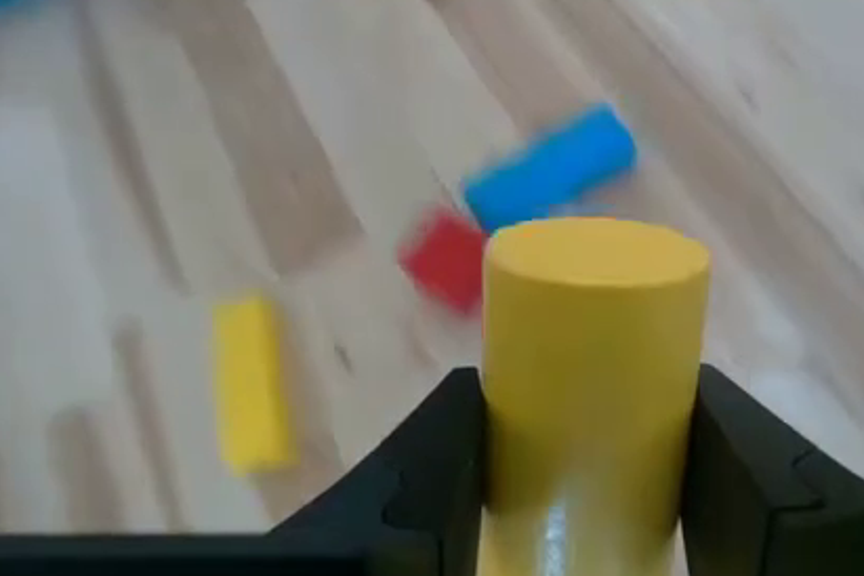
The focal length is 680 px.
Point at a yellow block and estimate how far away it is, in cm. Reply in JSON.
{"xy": [251, 381], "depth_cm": 29.0}
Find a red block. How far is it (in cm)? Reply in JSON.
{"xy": [442, 259], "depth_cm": 28.1}
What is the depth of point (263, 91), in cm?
37.6
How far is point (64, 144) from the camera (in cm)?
39.4
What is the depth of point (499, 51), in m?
0.352
